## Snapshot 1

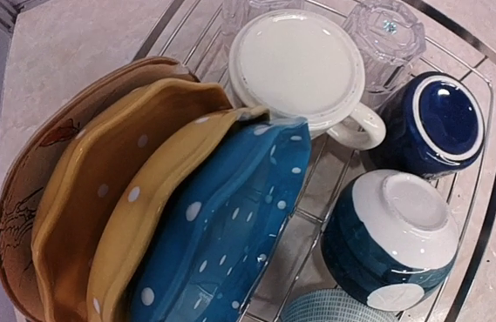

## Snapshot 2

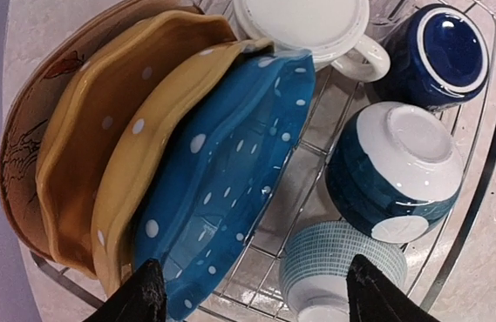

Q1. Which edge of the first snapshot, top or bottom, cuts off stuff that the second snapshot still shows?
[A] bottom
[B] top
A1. A

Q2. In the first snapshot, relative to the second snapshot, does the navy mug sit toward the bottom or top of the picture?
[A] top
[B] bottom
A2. B

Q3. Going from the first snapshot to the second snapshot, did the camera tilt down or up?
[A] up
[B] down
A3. B

